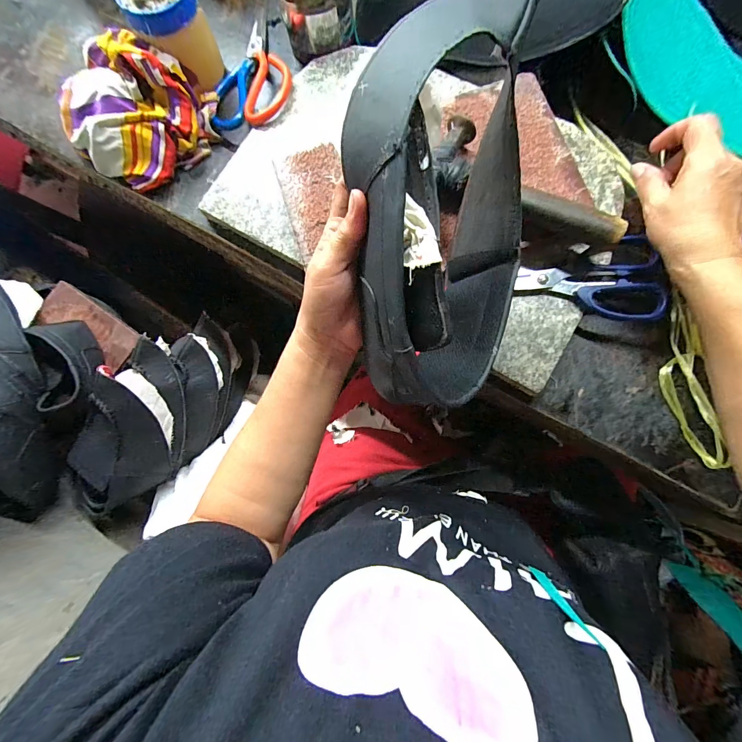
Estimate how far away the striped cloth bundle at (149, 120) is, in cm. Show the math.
Opposite edges: (83, 45), (209, 154)
Physical span across the line of sight ≈ 18.9 cm
Span in pixels = √((209 - 83)² + (154 - 45)²) = 167 px
Focal length ≈ 350 px
Distance = focal length · physical span / span in pixels = 350 · 18.9 / 167 = 39.6 cm
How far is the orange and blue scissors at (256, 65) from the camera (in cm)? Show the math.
Opposite edges: (266, 29), (212, 125)
Physical span across the line of sight ≈ 13.0 cm
Span in pixels = √((266 - 212)² + (125 - 29)²) = 110 px
Distance = focal length · physical span / span in pixels = 350 · 13.0 / 110 = 41.4 cm
